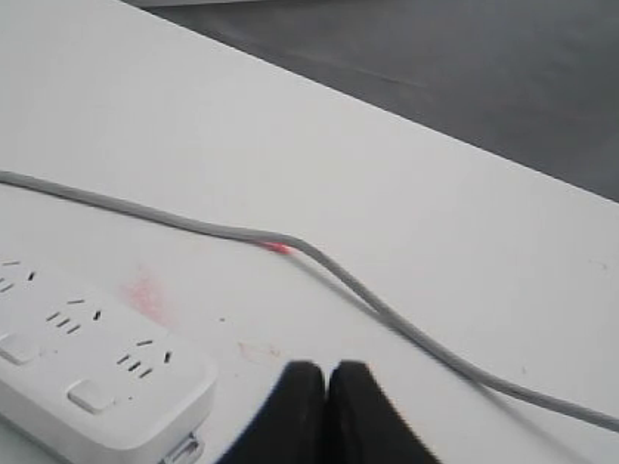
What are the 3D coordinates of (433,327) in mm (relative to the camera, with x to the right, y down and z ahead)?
(76, 58, 442)

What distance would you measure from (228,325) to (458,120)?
0.906 meters

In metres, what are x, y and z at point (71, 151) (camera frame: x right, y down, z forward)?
(-0.167, -0.056, 0.517)

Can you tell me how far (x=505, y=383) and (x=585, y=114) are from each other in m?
0.849

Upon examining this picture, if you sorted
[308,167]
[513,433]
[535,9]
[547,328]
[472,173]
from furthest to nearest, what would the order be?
[535,9] → [472,173] → [308,167] → [547,328] → [513,433]

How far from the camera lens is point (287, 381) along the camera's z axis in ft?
0.344

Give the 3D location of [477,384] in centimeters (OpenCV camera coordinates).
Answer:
(9.5, 8.6, 40.9)

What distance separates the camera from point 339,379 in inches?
4.29

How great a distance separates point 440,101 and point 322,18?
24.0cm

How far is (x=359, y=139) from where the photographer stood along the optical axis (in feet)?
2.115

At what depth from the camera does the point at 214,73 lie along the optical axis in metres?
0.696

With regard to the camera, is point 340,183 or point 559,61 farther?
point 559,61

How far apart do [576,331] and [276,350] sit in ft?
0.684

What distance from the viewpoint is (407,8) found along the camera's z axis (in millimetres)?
1167

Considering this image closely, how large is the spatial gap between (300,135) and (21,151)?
227mm

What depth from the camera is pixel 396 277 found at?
0.478m

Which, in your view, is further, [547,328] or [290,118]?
[290,118]

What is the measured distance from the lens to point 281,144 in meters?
0.603

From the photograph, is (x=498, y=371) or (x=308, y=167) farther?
(x=308, y=167)

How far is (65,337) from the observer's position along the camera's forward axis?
32.3 centimetres

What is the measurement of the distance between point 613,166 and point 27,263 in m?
1.025

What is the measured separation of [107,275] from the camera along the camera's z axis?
41.3 centimetres

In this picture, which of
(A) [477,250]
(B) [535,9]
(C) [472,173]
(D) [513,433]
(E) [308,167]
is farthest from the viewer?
(B) [535,9]
